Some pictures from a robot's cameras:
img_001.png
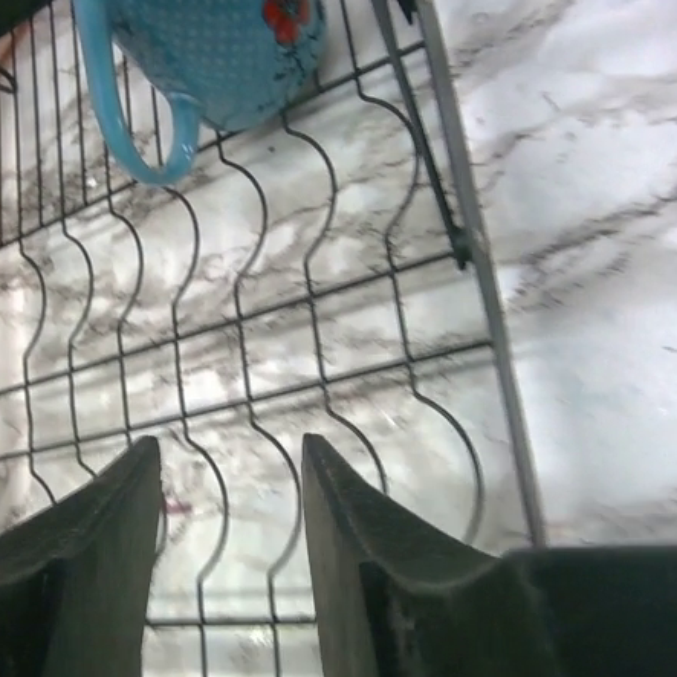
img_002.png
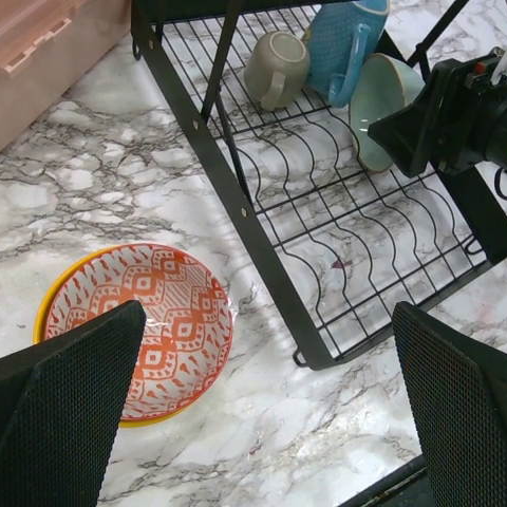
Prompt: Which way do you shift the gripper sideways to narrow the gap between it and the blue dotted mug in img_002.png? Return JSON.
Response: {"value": "right"}

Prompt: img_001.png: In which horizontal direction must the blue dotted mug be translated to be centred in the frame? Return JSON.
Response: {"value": "right"}

